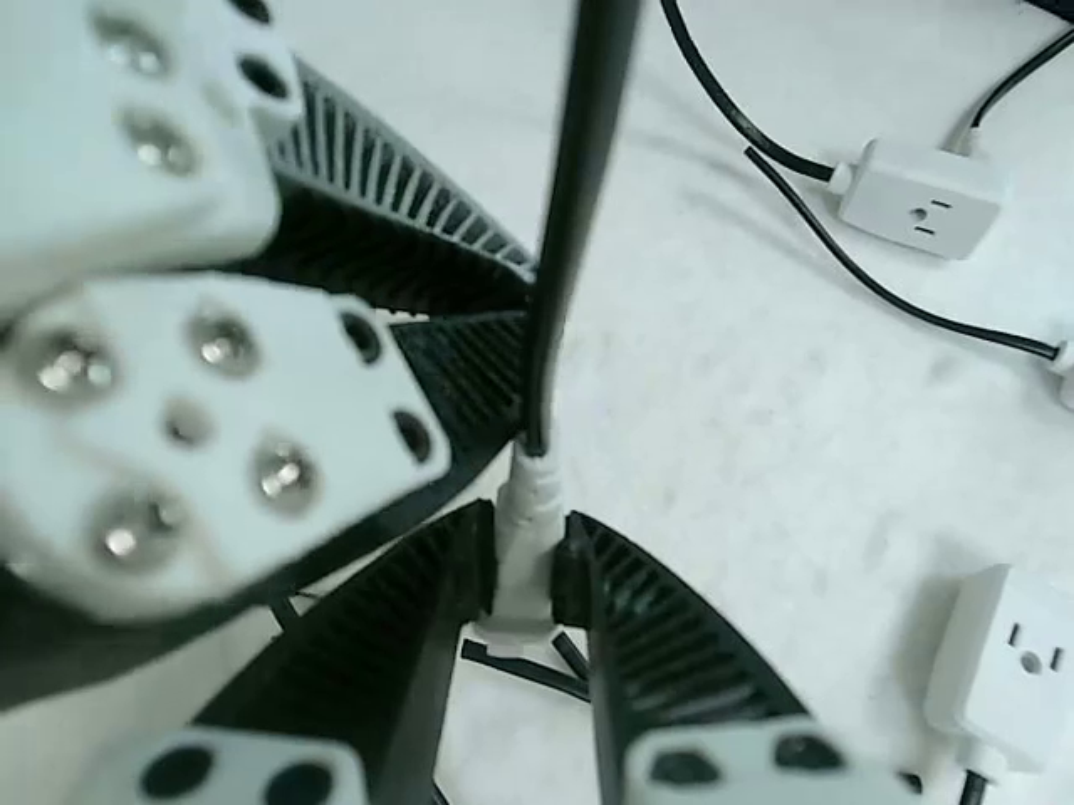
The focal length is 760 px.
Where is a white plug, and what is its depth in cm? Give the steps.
Pixel: (930, 200)
Edges: (901, 243), (931, 147)
Size in pixels = √((931 - 901)² + (243 - 147)²) = 101 px
True size ≈ 3.4 cm
Depth = focal length · true size / size in pixels = 760 · 3.4 / 101 = 25.6 cm
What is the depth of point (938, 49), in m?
0.324
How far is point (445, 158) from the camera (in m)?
0.310
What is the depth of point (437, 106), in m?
0.323
